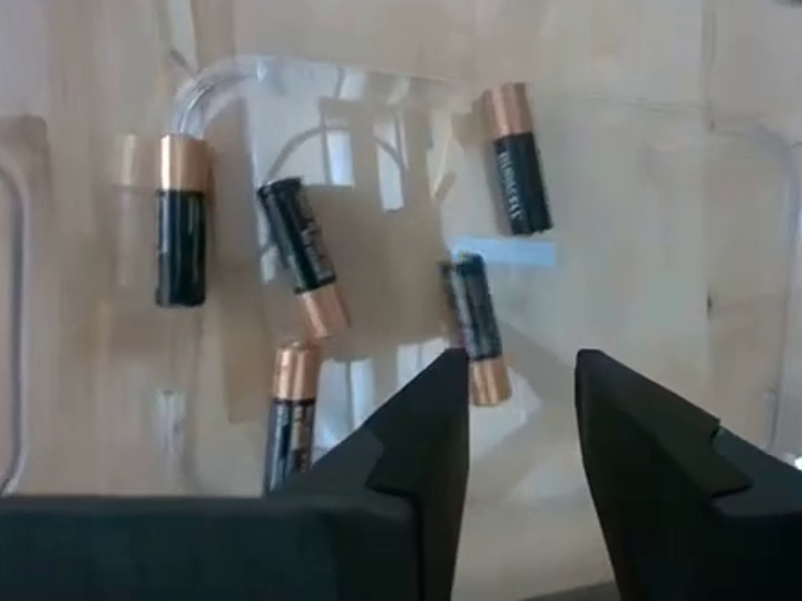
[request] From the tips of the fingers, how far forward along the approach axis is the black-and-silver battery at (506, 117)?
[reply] 4.6in
